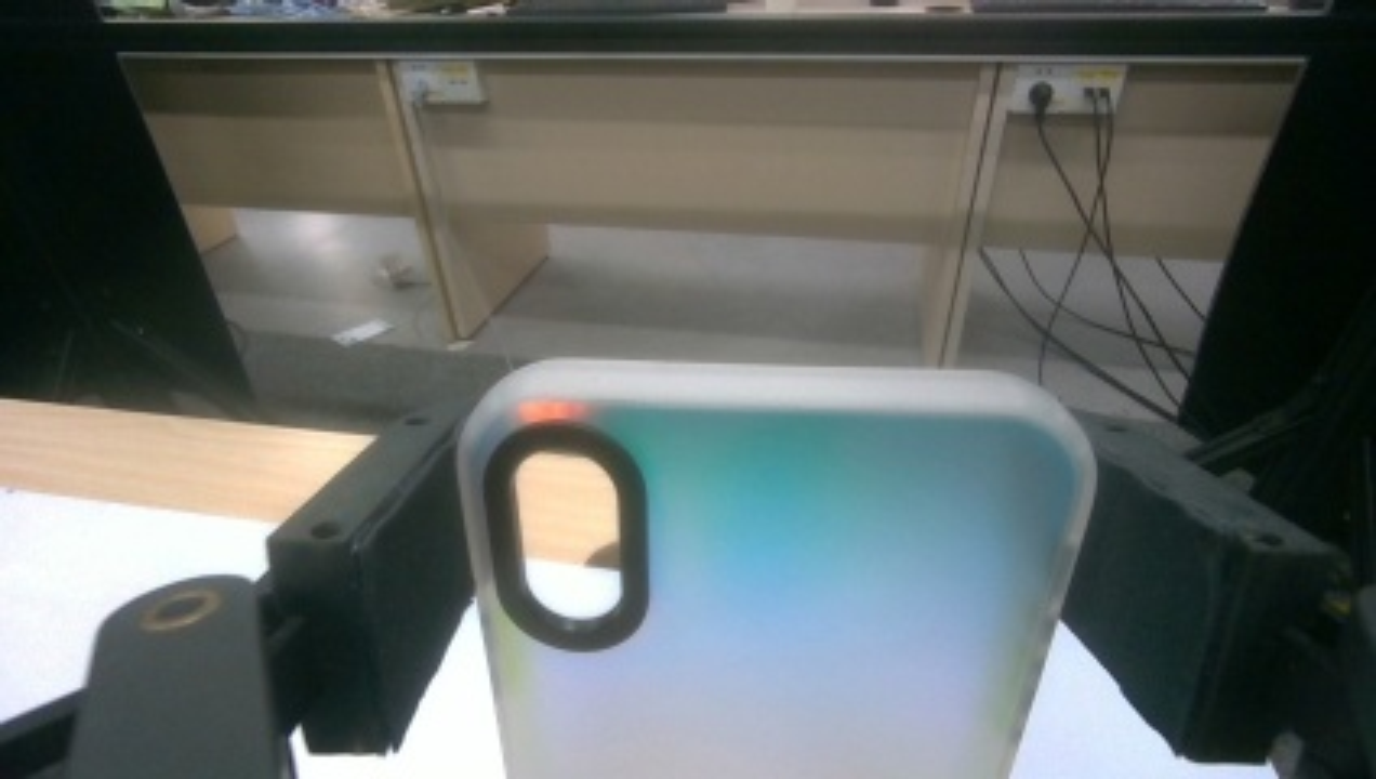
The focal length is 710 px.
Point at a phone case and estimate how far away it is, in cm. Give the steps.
Position in the image: (851, 501)
Endpoints: (475, 569), (1069, 569)
Span in pixels = 1069 - 475 = 594 px
Physical span ≈ 7.0 cm
Depth = focal length × physical span / span in pixels = 710 × 7.0 / 594 = 8.4 cm
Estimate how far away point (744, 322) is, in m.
1.892
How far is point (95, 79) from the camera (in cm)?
106.0
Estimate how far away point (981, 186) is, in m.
1.378
